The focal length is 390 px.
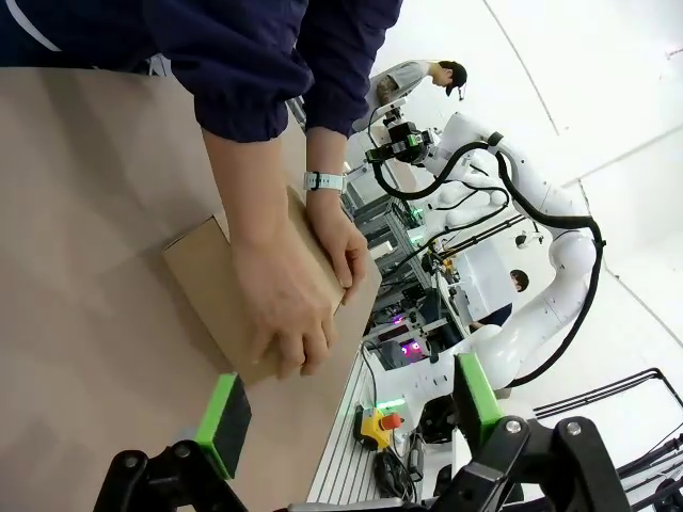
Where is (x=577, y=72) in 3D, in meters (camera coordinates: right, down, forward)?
(2.415, -1.953, 3.117)

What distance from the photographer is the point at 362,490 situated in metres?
0.769

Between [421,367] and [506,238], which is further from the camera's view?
[506,238]

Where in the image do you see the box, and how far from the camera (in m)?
(208, 289), 0.395 m

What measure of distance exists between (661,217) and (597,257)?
4004 mm

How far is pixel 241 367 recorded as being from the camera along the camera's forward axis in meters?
0.420

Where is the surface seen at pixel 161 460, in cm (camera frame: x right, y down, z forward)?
(-5.4, 5.9, 9.6)

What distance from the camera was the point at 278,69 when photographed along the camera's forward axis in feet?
0.920

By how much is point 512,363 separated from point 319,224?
1.991 feet

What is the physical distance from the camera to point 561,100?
3294 mm

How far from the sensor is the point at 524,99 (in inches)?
134.65

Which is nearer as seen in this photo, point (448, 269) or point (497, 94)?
point (448, 269)

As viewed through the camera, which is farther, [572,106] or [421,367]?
[572,106]

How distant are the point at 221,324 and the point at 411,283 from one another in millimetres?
2387

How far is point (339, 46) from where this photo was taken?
20.79 inches

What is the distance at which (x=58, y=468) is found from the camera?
0.628ft

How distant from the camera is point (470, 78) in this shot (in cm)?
350.6

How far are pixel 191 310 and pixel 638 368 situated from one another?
10.914 feet
